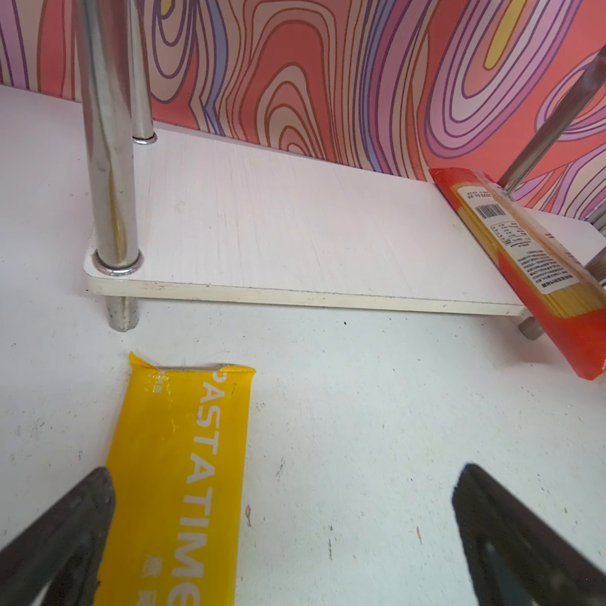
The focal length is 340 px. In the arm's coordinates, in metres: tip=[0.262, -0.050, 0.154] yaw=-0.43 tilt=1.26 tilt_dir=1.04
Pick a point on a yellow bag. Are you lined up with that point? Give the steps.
Yellow bag: pixel (179, 471)
Spot straight below the gripper: (210, 570)
Offset right in the picture: about -0.024 m
Offset up in the picture: about 0.042 m
Picture right, in the arm's axes = (cos(yaw), sin(yaw)) = (cos(-0.43), sin(-0.43)) = (0.909, -0.417)
Picture up, in the arm's axes = (-sin(yaw), cos(yaw)) = (0.417, 0.909)
Move = offset right * picture right + offset up * picture up = -0.024 * (0.909, -0.417) + 0.042 * (0.417, 0.909) = (-0.004, 0.048) m
Target = tip + move = (0.262, -0.050) + (-0.004, 0.048) = (0.258, -0.002) m
Length of the move = sqrt((-0.004)^2 + 0.048^2) = 0.048 m
Lined up (within 0.02 m)? 0.048 >= 0.02, so no
